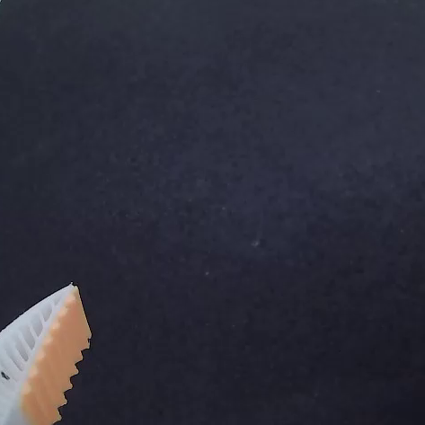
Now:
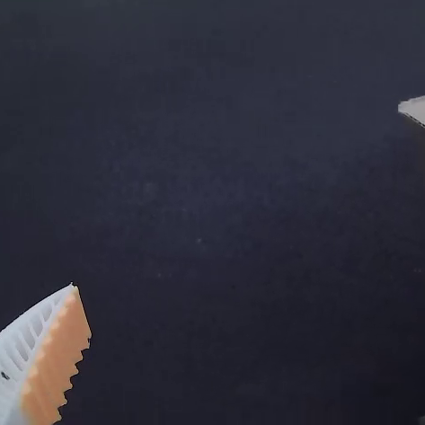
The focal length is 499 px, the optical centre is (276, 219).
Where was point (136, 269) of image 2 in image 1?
[187, 266]
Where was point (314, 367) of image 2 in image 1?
[363, 379]
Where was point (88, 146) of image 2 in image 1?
[143, 136]
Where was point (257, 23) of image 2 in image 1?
[322, 30]
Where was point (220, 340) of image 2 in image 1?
[271, 346]
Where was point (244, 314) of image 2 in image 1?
[297, 321]
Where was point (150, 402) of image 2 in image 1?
[192, 404]
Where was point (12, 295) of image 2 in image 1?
[49, 281]
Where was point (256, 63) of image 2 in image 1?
[320, 70]
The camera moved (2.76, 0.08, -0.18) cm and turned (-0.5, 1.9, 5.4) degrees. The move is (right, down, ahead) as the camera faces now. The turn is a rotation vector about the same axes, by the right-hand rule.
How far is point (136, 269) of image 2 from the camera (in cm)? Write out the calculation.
In image 1: (187, 266)
Lens distortion: too large to triangulate
Depth by eye: about 31.3 cm
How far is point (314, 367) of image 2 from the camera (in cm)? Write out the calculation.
In image 1: (363, 379)
Lens distortion: too large to triangulate
Depth by eye: about 27.9 cm
